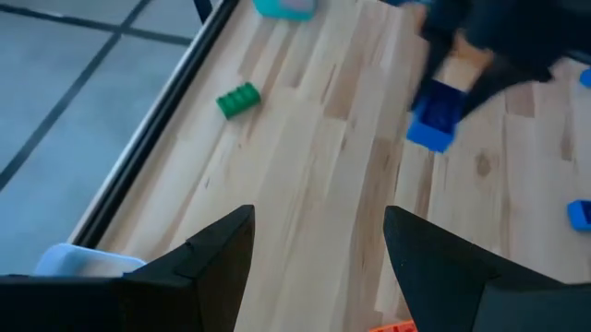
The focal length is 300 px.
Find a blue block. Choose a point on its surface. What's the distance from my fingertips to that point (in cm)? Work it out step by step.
Where the fingertips would meet: pixel (325, 221), depth: about 11.0 cm
Blue block: pixel (438, 111), depth: about 24.4 cm
Forward = object depth - fingertip depth = 24.4 - 11.0 = 13.4 cm
Right of the fingertips: about 10.5 cm
Down from the fingertips: about -6.7 cm
Distance = sqrt(forward^2 + right^2 + down^2) = sqrt(13.4^2 + 10.5^2 + (-6.7)^2) = 18.3 cm
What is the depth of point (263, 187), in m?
0.419
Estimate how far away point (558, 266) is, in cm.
34.9
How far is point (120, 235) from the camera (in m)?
0.399
